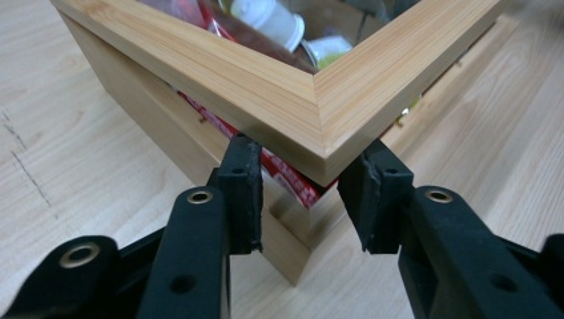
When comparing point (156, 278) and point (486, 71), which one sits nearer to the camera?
point (156, 278)

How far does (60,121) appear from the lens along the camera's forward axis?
0.753ft

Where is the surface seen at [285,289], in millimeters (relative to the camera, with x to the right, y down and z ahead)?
(2, 76, 169)

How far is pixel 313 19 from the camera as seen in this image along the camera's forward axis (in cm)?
22.9

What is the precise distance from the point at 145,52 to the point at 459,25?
131mm

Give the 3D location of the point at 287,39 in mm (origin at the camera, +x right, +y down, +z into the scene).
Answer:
(4, -85, 204)

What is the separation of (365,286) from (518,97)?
0.243 metres

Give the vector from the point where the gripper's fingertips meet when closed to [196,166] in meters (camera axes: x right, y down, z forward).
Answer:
(-0.054, 0.009, 0.057)

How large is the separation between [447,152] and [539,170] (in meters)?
0.072

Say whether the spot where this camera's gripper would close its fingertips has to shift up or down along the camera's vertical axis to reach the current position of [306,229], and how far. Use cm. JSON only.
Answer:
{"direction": "down", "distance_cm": 3.2}

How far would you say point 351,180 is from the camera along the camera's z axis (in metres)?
0.094

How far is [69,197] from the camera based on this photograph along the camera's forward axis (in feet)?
0.636

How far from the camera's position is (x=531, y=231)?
19.7 centimetres

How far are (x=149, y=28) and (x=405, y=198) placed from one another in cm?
13.1

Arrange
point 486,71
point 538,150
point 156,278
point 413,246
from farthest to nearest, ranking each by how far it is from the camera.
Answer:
point 486,71 > point 538,150 > point 413,246 > point 156,278

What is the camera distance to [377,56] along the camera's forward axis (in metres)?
0.104

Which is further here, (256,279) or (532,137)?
(532,137)

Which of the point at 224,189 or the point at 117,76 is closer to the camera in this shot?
the point at 224,189

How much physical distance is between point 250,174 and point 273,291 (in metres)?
0.116

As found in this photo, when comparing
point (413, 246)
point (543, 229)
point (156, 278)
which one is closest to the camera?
point (156, 278)

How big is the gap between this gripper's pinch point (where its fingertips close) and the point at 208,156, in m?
0.046

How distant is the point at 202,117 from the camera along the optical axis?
142 millimetres

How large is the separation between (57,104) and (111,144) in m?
0.070

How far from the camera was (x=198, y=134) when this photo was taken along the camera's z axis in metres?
0.136

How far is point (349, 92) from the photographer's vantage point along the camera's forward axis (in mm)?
92

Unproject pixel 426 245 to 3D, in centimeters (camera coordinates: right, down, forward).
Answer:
(3.2, 1.9, 6.4)

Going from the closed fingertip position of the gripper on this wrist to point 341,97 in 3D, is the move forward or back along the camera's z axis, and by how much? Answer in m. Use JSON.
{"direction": "back", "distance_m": 0.018}
